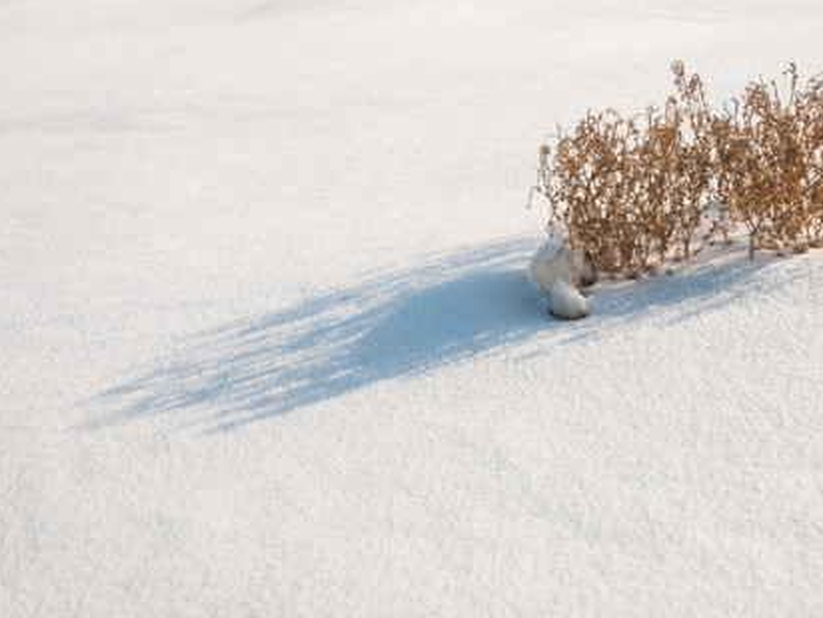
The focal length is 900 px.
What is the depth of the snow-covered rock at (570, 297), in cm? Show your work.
Endpoints: (563, 279), (563, 320)
Actual size ≈ 12.2 cm
Apparent size = 320 - 279 = 41 px
Depth = focal length × actual size / apparent size = 900 × 12.2 / 41 = 267.8 cm
